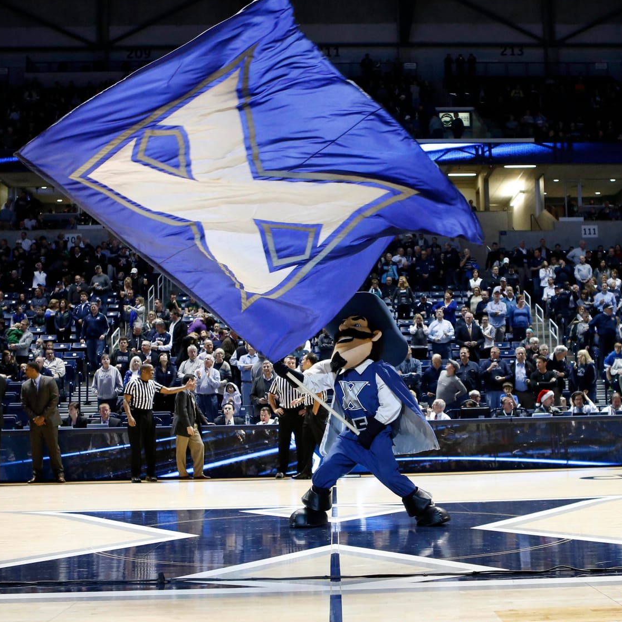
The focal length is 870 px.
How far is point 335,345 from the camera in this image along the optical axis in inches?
290

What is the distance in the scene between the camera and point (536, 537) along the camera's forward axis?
6404 millimetres

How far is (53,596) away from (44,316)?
16470mm

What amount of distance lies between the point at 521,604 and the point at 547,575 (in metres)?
0.71

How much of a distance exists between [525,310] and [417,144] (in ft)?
44.4

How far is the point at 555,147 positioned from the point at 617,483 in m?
22.7

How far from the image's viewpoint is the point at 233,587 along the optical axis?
195 inches

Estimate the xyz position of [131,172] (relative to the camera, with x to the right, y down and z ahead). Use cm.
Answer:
(-134, -103, 646)

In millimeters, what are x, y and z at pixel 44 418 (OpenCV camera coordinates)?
(-4114, 1662, 13451)

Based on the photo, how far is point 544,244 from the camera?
2691 cm

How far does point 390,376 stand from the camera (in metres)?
7.21

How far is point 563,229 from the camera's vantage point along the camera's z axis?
3103cm

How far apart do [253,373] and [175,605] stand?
37.9 feet

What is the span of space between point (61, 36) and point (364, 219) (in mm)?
31229

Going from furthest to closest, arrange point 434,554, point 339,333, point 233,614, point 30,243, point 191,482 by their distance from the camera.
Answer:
point 30,243 > point 191,482 > point 339,333 > point 434,554 > point 233,614

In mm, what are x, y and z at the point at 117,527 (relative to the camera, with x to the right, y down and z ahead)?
(-1689, 1888, 7602)

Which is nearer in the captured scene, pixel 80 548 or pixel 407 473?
pixel 80 548

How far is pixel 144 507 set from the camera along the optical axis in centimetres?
921

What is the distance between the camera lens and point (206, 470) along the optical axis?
1404cm

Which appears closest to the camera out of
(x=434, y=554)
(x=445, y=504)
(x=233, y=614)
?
(x=233, y=614)

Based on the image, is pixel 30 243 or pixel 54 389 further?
pixel 30 243

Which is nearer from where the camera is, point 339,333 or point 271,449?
point 339,333

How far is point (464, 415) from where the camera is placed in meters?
14.3
